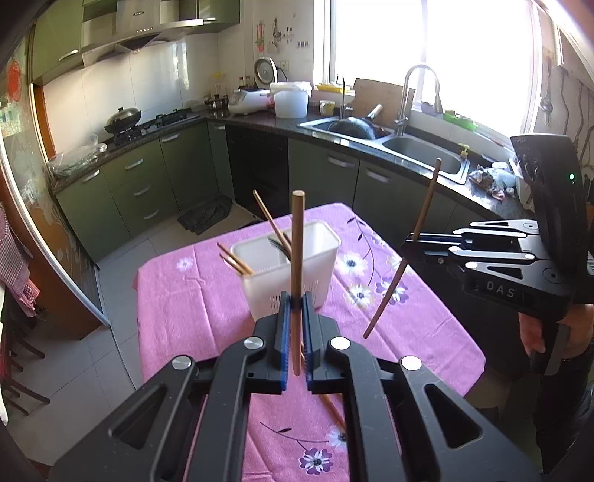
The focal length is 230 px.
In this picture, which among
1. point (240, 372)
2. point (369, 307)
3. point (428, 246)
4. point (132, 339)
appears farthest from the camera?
point (132, 339)

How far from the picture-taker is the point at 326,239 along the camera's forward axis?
33.8 cm

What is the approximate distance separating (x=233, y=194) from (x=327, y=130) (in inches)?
40.05

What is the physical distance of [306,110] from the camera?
1.230 meters

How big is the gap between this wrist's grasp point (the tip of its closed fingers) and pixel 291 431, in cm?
27.0

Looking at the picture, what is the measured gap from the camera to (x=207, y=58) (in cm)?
156.7

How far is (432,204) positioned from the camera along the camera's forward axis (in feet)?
2.288

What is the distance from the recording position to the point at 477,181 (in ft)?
2.125

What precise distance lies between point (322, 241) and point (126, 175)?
62.67 inches

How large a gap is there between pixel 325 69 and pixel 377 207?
1.202 meters

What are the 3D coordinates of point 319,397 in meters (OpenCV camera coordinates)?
(0.039, 0.237, 0.292)

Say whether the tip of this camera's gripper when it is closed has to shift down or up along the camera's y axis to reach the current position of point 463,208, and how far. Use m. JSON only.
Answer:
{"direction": "up", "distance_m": 0.152}

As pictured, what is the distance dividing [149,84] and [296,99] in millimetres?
1434

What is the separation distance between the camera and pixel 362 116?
1.153 m

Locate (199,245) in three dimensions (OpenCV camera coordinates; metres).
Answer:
(-0.237, 0.005, 0.538)

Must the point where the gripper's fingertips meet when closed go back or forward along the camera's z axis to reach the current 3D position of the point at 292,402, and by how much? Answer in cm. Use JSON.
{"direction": "forward", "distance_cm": 15.6}

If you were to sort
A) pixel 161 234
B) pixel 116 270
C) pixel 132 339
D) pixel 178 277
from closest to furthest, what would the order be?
pixel 178 277
pixel 132 339
pixel 116 270
pixel 161 234

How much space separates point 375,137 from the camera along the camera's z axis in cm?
100.0

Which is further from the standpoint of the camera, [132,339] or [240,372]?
[132,339]

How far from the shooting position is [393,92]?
1.010m

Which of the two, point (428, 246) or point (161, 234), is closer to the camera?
point (428, 246)

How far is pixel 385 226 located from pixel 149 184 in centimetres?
160.0

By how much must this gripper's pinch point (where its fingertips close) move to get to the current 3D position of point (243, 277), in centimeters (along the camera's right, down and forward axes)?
(-6.2, 0.7, 13.9)

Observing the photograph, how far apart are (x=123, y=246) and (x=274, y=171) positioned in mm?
1441

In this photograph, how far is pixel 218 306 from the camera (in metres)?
0.414

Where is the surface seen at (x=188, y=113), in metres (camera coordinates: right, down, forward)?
(-0.935, -1.148, 1.627)

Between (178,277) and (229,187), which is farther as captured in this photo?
(229,187)
